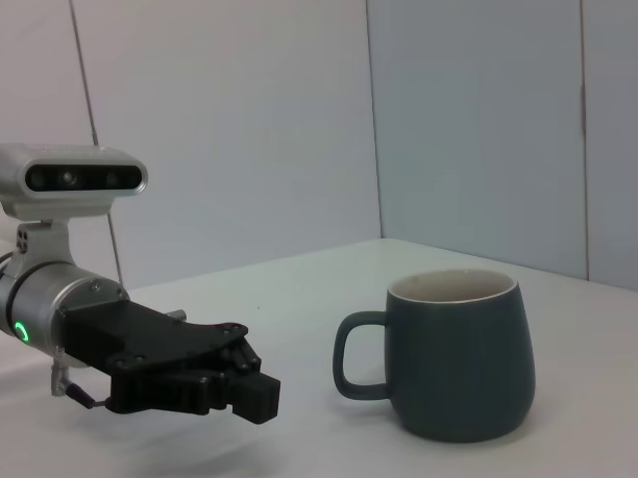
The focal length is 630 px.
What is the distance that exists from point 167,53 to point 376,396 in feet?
1.876

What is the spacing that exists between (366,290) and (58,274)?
382 millimetres

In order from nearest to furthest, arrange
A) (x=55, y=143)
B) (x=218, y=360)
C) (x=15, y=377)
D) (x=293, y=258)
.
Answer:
(x=218, y=360) → (x=15, y=377) → (x=55, y=143) → (x=293, y=258)

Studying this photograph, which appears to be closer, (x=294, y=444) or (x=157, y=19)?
(x=294, y=444)

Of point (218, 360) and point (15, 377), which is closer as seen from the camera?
point (218, 360)

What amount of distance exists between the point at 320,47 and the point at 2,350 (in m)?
0.568

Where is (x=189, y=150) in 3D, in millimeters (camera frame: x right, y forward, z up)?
(-173, 846, 118)

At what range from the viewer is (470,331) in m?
0.371

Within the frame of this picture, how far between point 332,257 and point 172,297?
0.782ft

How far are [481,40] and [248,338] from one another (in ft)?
1.436

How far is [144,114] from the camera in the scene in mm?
814

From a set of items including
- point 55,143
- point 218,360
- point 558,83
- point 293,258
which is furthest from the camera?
point 293,258

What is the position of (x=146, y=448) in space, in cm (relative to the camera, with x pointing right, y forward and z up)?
(-11.0, 40.7, -13.4)

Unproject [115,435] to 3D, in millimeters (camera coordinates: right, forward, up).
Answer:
(-136, 428, -132)

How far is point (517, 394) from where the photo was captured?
0.378 meters

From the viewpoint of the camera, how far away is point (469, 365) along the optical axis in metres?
0.371

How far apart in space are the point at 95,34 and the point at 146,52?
0.062 metres

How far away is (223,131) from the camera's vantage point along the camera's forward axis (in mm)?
863

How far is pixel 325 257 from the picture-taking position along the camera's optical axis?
0.904 meters

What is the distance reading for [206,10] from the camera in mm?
831

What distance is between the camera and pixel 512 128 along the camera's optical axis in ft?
2.354

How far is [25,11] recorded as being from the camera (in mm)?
743
